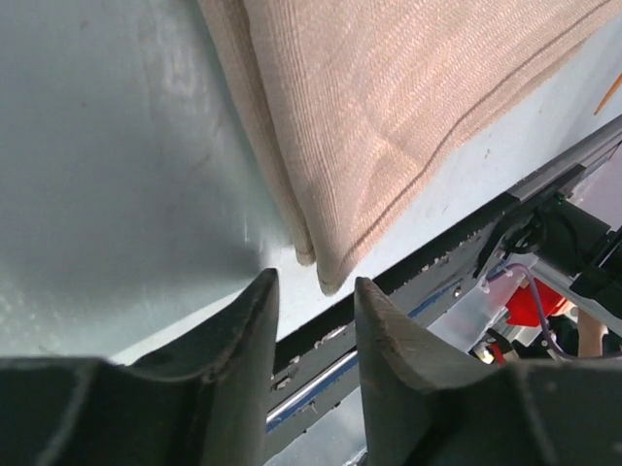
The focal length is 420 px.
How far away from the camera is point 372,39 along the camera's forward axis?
10.6 cm

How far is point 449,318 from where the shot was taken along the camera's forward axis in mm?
480

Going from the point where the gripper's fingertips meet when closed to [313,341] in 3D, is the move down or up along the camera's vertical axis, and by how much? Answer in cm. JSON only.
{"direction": "down", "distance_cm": 4.1}

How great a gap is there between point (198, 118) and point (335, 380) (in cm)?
23.7

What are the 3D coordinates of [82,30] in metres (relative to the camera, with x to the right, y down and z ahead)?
(-0.038, -0.033, 0.069)

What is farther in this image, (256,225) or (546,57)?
(546,57)

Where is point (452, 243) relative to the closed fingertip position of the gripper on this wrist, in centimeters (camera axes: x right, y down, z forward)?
(10.2, -1.1, 15.7)

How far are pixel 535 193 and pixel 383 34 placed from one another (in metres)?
0.345

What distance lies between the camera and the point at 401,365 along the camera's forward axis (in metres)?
0.071

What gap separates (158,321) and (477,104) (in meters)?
0.147

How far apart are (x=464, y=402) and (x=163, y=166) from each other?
7.9 centimetres

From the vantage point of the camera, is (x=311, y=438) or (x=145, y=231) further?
(x=311, y=438)

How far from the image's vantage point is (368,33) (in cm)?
10.4

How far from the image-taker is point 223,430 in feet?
0.217

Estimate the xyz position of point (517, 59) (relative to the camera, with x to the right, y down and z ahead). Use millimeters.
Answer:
(89, -75, 178)

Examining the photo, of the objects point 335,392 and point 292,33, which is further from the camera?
point 335,392

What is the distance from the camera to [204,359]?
0.246 feet

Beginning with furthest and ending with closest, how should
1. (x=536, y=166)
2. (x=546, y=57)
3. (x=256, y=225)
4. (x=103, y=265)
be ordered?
(x=536, y=166) > (x=546, y=57) > (x=256, y=225) > (x=103, y=265)

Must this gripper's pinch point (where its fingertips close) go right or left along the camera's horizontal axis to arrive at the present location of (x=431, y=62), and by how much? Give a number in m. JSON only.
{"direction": "right", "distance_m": 0.037}

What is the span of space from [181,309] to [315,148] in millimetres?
67

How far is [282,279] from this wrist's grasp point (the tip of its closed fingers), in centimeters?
2.0

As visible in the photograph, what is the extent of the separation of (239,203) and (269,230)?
2.1cm

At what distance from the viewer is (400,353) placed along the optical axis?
78 mm

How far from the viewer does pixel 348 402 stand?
35.7 cm

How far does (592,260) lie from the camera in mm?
376

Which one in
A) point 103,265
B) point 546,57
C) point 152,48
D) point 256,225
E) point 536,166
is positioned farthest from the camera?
point 536,166

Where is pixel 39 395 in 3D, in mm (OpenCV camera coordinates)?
(-21, 13, 33)
